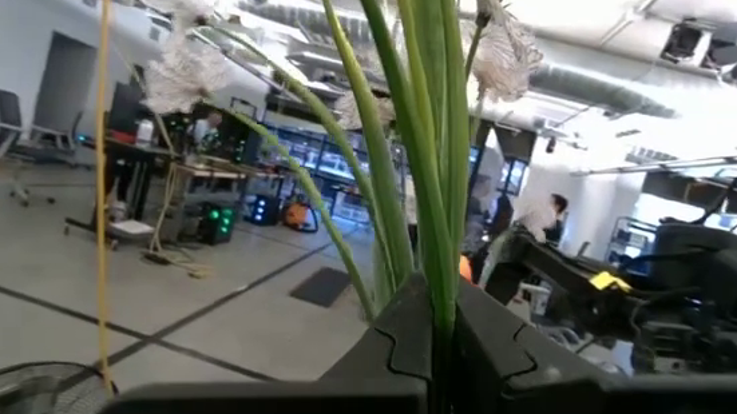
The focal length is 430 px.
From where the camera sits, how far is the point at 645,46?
3.598 meters

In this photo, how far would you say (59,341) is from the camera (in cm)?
236.7

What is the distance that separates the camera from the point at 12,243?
343.0 centimetres

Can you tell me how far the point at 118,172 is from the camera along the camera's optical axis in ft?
13.904

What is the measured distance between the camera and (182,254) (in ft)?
13.996

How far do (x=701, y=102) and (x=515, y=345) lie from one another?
15.600ft

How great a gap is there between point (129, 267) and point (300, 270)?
1709 mm

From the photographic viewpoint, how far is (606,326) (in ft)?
1.434

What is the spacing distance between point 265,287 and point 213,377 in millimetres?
1536

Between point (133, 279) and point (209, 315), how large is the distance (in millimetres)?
738

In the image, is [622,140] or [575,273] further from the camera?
[622,140]

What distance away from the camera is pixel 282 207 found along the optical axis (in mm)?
6268

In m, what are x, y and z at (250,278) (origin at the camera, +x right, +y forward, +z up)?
(-1.110, 4.155, -0.680)

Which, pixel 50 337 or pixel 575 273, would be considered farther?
pixel 50 337

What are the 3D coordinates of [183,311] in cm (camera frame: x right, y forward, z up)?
(-130.4, 311.6, -74.5)

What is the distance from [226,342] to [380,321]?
3059 mm

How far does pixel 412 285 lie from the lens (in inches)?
3.73

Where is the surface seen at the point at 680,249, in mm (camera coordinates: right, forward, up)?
(290, 386, -39)

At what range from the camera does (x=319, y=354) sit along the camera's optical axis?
9.942 ft

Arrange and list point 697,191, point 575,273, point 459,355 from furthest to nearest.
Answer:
point 697,191 > point 575,273 > point 459,355

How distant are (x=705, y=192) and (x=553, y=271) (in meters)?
5.350

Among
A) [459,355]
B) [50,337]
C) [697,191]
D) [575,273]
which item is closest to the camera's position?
[459,355]

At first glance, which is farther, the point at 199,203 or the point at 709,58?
the point at 199,203
